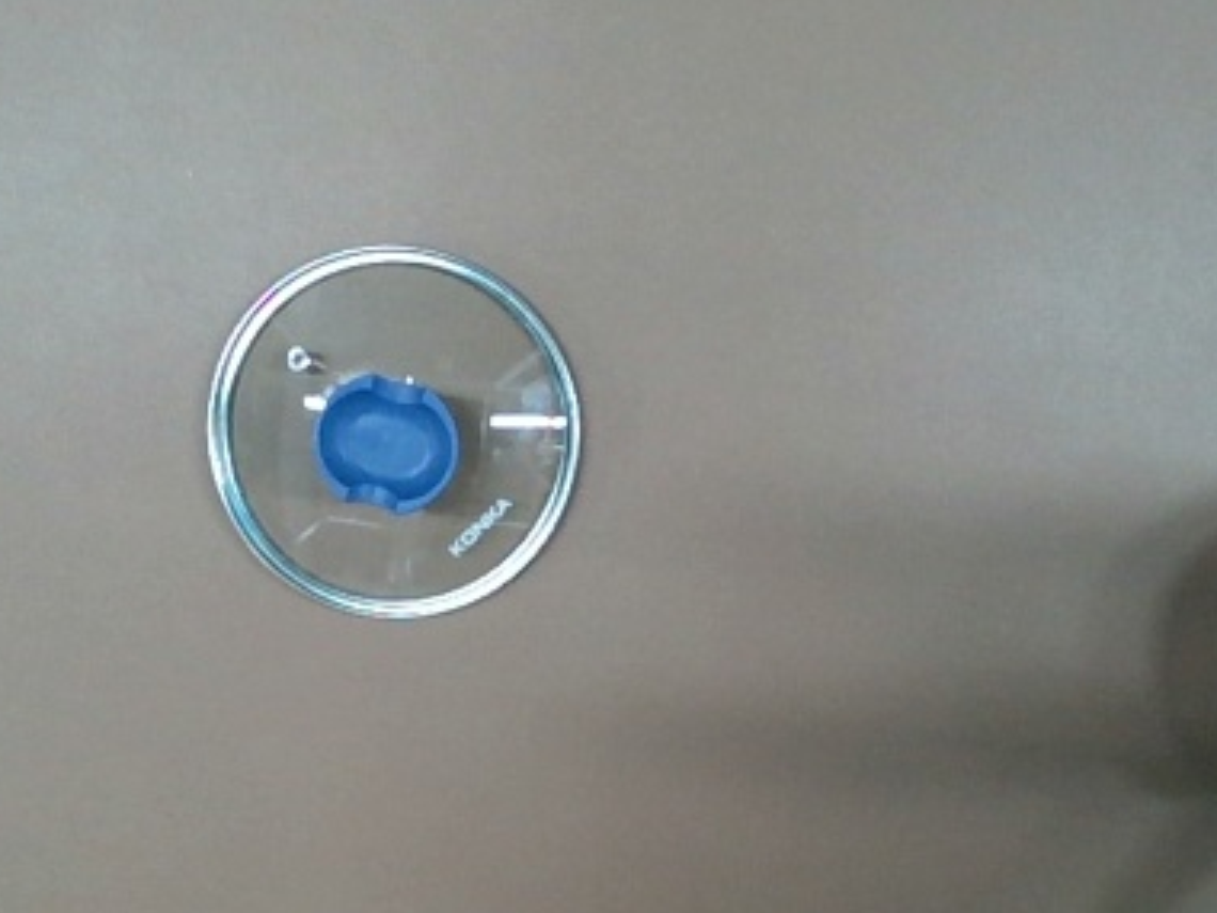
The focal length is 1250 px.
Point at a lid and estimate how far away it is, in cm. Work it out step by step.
Pixel: (395, 440)
Edge pixels: (209, 432), (578, 432)
Span in pixels = 578 - 209 = 369 px
Actual span ≈ 17.2 cm
Distance from the camera = focal length * actual span / span in pixels = 1250 * 17.2 / 369 = 58.3 cm
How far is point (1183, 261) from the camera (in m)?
0.572
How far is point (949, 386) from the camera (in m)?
0.582
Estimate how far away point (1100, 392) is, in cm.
58.3
